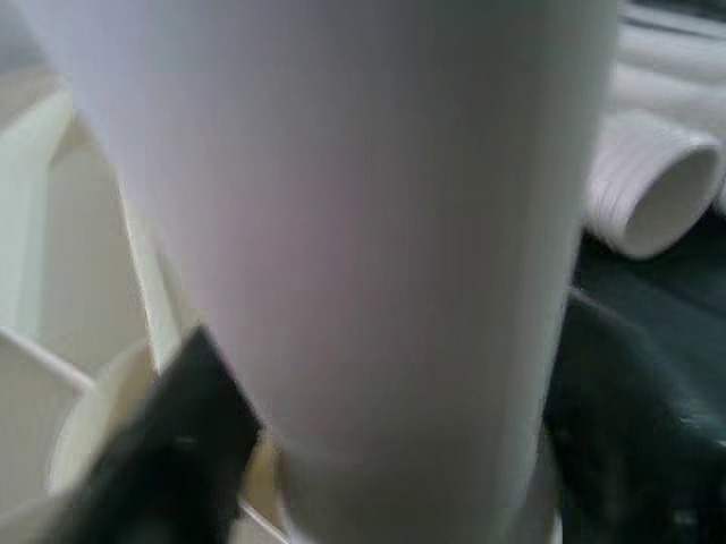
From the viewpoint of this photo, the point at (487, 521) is 6.2 centimeters away.
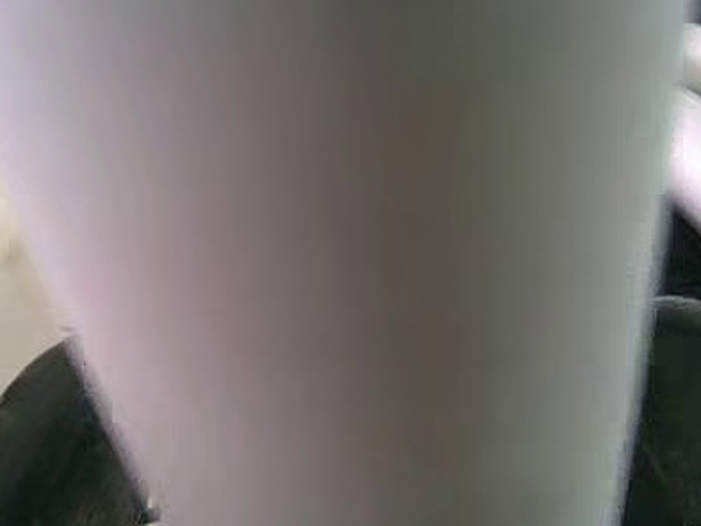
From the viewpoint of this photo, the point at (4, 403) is 7.1 centimeters away.
